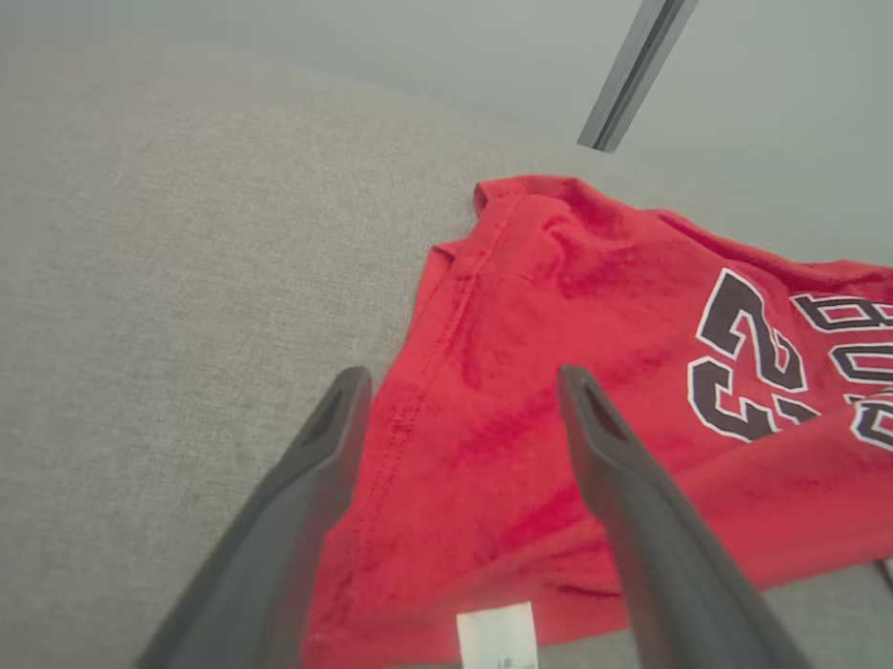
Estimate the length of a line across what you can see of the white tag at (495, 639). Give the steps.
Physical span ~ 2.5 cm
Edge pixels: (459, 644), (535, 634)
Span in pixels = sqrt((535 - 459)**2 + (644 - 634)**2) = 77 px
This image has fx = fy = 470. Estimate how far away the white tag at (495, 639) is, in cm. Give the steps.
Depth = focal length * physical span / span in pixels = 470 * 2.5 / 77 = 15.3 cm
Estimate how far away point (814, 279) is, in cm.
28.2
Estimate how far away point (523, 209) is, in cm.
24.0
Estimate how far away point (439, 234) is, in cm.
26.3
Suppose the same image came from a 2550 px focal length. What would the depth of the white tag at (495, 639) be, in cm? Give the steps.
Depth = focal length * physical span / span in pixels = 2550 * 2.5 / 77 = 82.8 cm
